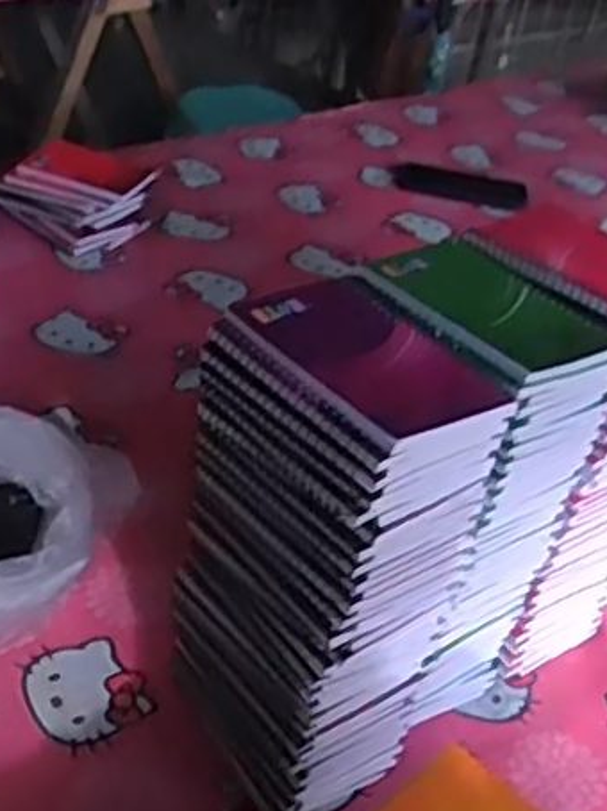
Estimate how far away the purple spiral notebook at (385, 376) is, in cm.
53.9
